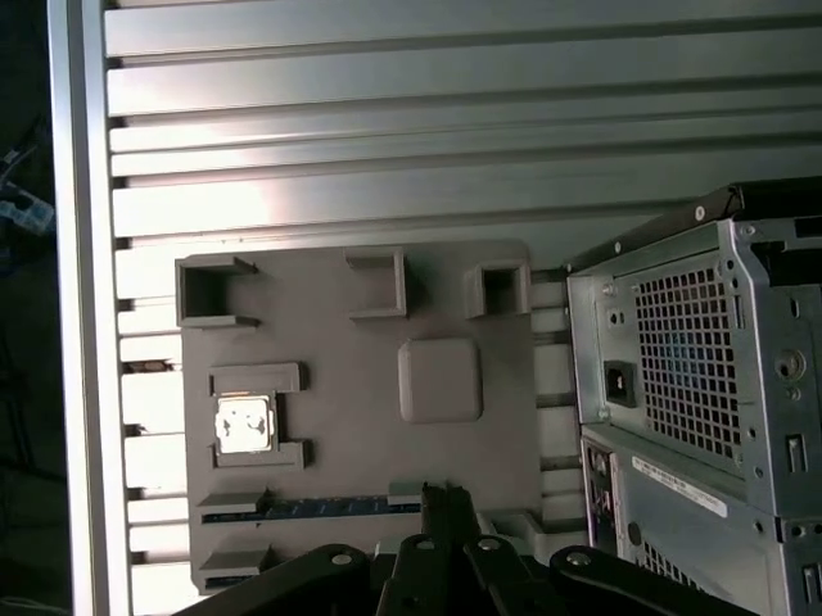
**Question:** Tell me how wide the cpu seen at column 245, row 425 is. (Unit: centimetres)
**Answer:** I'd say 3.6 centimetres.

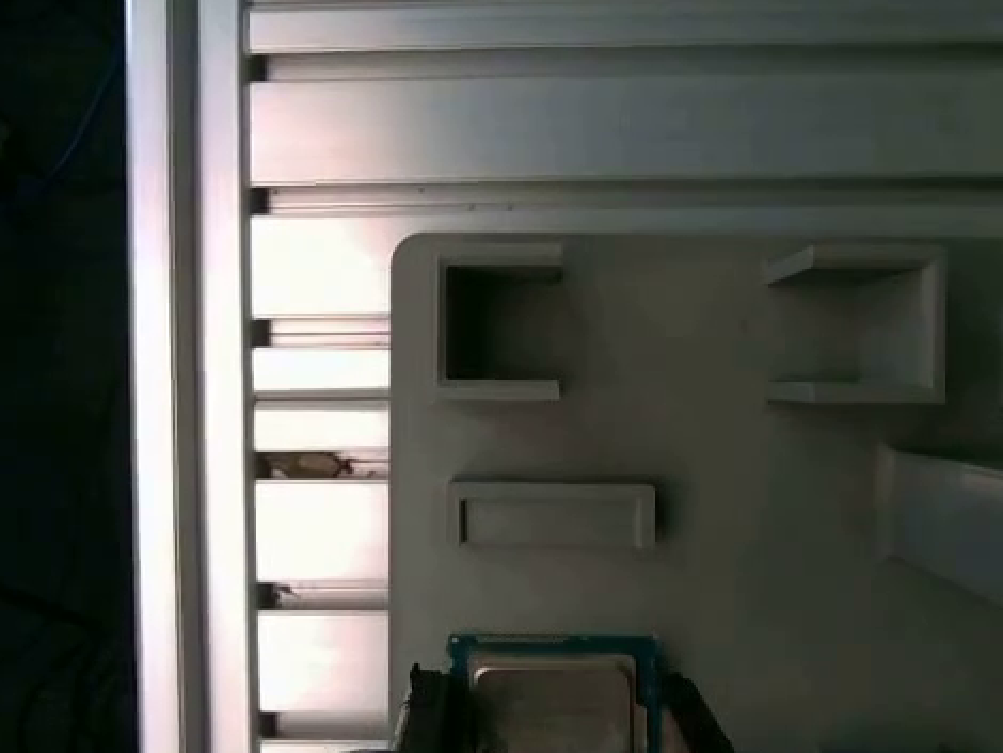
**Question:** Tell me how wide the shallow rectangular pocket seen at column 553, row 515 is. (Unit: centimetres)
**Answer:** I'd say 1.8 centimetres.

